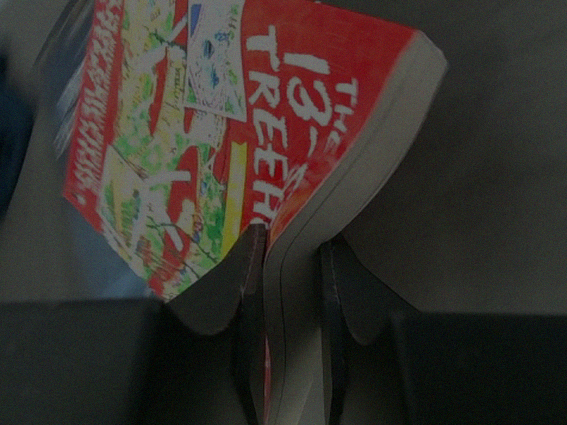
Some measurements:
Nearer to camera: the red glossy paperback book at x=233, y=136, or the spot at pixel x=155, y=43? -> The red glossy paperback book at x=233, y=136
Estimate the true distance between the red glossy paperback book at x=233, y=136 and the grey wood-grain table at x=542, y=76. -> 0.100 metres
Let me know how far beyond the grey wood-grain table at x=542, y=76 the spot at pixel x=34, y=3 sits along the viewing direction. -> 0.228 metres
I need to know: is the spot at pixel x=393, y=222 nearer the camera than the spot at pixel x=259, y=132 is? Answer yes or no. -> No
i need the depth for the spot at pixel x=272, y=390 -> 0.125 metres
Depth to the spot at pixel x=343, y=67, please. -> 0.115 metres
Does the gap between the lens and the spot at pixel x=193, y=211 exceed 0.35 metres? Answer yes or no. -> No
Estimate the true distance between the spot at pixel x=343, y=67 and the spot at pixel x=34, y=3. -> 0.355 metres
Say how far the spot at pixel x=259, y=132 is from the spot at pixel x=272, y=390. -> 0.074 metres
